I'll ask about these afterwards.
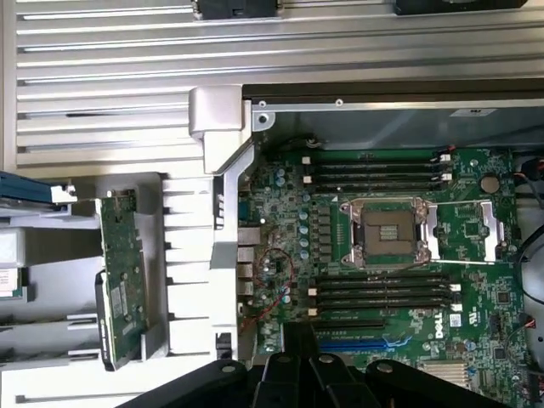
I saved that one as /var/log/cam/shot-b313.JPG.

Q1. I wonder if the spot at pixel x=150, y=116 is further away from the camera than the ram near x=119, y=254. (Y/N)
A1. Y

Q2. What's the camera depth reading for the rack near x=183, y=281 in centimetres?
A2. Relative to the camera, the rack near x=183, y=281 sits at a depth of 37.9 centimetres.

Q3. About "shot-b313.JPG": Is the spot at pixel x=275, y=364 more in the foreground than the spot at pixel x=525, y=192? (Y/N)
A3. Y

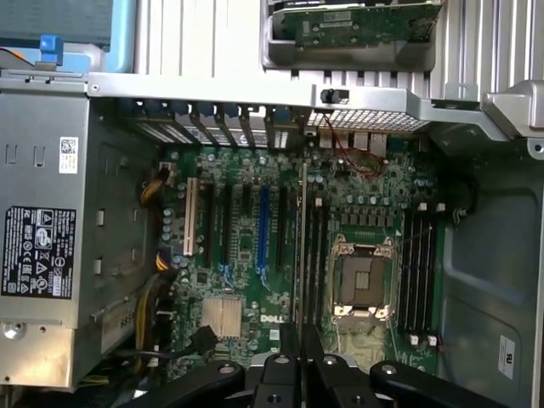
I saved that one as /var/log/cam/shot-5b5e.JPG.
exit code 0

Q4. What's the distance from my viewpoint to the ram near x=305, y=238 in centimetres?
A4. The ram near x=305, y=238 lies at roughly 38.2 centimetres from the camera.

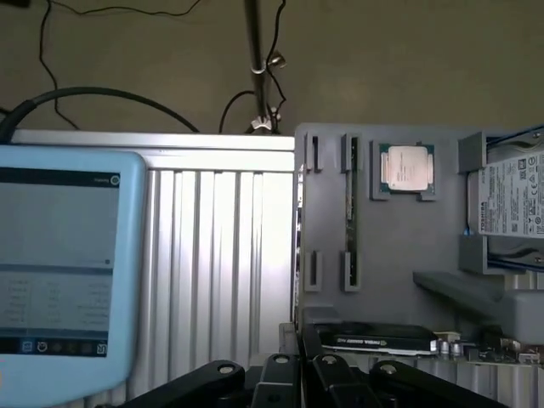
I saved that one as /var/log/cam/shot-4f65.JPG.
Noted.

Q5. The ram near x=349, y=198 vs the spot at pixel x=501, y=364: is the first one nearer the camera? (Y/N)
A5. N

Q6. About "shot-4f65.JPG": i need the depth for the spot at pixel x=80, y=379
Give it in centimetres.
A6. The spot at pixel x=80, y=379 is at a depth of 28.5 centimetres.

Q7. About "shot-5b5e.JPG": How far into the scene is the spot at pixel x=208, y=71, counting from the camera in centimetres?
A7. The camera is separated from the spot at pixel x=208, y=71 by 40.1 centimetres.

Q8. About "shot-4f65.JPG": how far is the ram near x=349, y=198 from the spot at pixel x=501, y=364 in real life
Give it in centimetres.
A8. The vector from the spot at pixel x=501, y=364 to the ram near x=349, y=198 has a length of 17.0 centimetres.

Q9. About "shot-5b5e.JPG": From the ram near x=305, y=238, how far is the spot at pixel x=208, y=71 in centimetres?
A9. The spot at pixel x=208, y=71 lies at a distance from the ram near x=305, y=238 of about 23.1 centimetres.

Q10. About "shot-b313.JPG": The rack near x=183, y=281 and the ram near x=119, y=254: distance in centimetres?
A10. Between the rack near x=183, y=281 and the ram near x=119, y=254, the distance is 9.1 centimetres.

